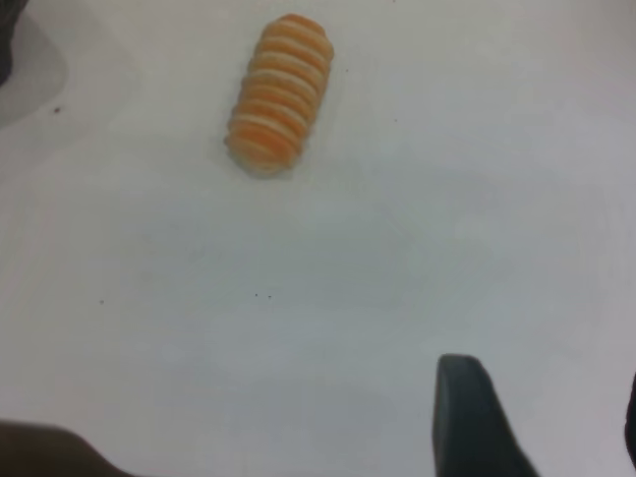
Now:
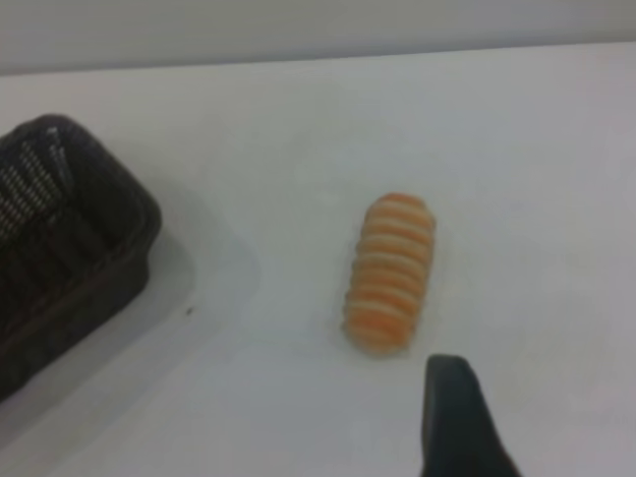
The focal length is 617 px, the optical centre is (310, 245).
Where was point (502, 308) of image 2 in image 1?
[385, 145]
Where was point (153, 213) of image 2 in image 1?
out of view
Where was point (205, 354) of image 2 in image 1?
[72, 156]
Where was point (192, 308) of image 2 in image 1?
[61, 108]
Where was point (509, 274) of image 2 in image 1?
[397, 114]
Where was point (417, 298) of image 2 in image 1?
[307, 122]
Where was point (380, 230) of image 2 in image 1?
[276, 47]
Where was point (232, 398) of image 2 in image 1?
[100, 202]
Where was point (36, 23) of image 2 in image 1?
out of view
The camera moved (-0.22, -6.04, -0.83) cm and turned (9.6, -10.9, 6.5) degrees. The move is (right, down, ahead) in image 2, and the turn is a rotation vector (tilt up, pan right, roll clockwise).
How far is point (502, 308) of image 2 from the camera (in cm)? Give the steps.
Same point in image 1: (385, 145)
Lens distortion: small
Corrected for the turn = (385, 145) rotated by (-9.6, 10.9, -6.5) degrees = (500, 233)
Disparity in y = 233 − 308 = -75 px
Pixels from centre = 233 − 245 = -12 px
Depth = (focal length × move down − pixels from centre × move ahead) ÷ disparity = (617 × (-6.04) − (-12) × (-0.83)) ÷ (-75) = (-3726.68 − 9.96) ÷ (-75) = -3736.64 ÷ (-75) = 49.8 cm
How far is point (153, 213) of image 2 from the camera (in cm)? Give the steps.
Same point in image 1: out of view, so can't triangulate
Depth by eye ≈ 49.2 cm
